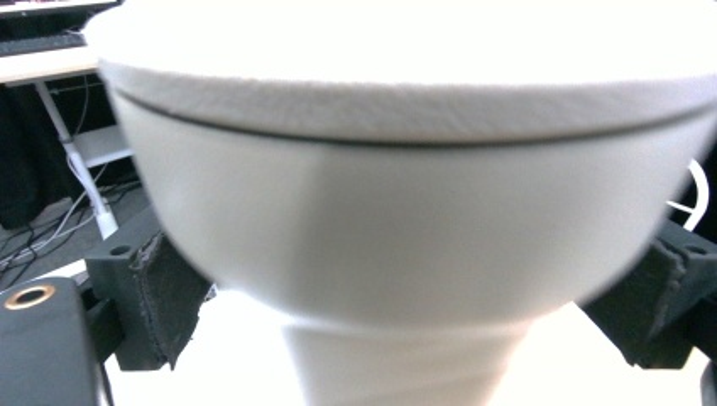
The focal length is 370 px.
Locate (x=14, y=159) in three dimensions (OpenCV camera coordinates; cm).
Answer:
(-140.0, -17.7, 148.2)

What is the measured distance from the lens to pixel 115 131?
4.955 feet

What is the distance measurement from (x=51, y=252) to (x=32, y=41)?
2.597 feet

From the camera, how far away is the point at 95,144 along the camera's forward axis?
4.853ft

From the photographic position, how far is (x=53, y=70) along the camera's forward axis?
102.7 cm

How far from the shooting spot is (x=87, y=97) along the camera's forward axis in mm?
1525

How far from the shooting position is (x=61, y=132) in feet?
4.462

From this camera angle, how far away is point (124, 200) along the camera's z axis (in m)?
1.763

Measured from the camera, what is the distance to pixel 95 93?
1.549 metres

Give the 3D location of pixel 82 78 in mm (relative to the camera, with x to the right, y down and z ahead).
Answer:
(-1135, -512, 1492)

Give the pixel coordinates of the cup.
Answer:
(406, 195)

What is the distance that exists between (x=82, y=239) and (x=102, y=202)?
172mm

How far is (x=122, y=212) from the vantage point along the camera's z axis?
169.5 centimetres

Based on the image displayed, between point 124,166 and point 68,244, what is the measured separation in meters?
0.475
